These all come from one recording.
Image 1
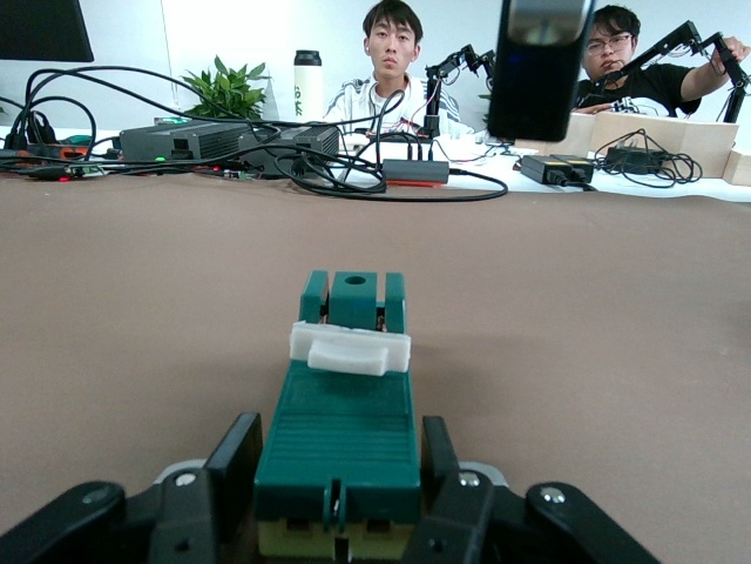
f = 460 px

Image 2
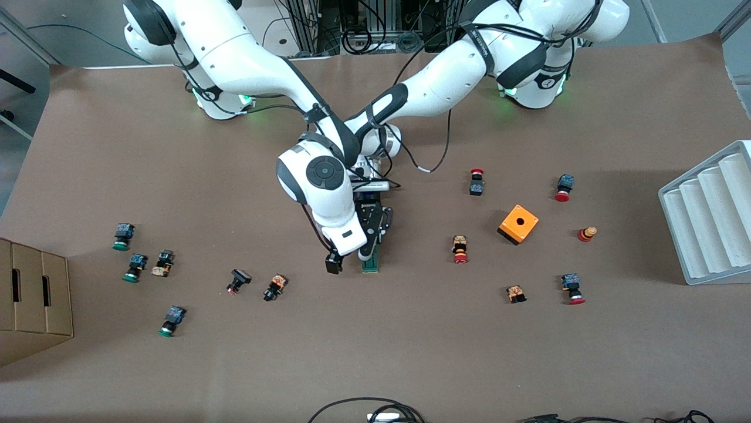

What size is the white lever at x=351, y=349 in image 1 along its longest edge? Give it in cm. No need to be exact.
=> 4 centimeters end to end.
